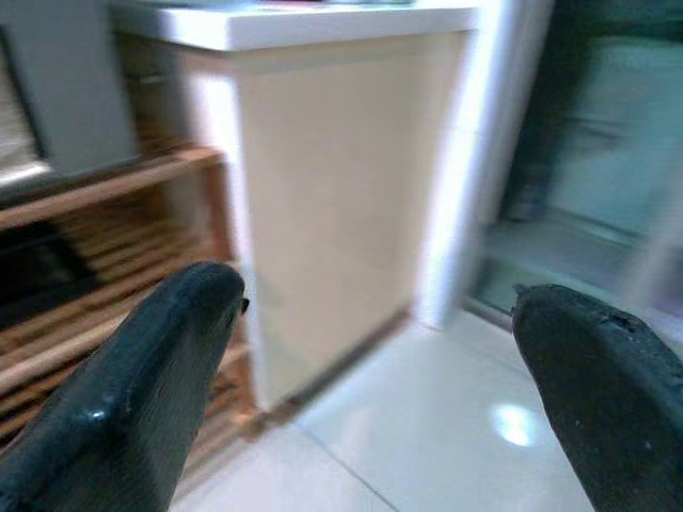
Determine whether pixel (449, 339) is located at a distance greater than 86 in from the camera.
No.
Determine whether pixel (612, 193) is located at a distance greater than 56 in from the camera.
No.
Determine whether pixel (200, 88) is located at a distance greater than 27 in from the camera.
No.
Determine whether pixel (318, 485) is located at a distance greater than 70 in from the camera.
No.
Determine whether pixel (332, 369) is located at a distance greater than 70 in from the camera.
No.
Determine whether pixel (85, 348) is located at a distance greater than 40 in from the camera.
No.
